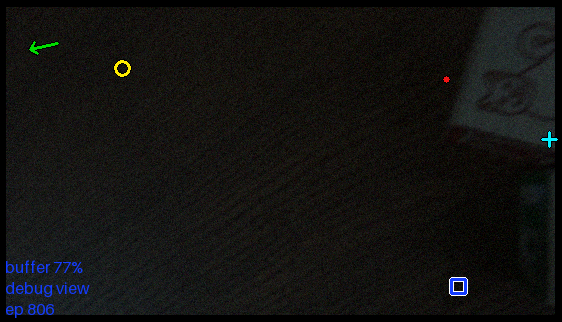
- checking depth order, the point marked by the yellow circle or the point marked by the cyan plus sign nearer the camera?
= point marked by the cyan plus sign
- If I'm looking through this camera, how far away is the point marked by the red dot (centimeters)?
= 14.7
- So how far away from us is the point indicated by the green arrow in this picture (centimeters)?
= 18.2
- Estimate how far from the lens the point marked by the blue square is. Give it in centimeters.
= 14.2
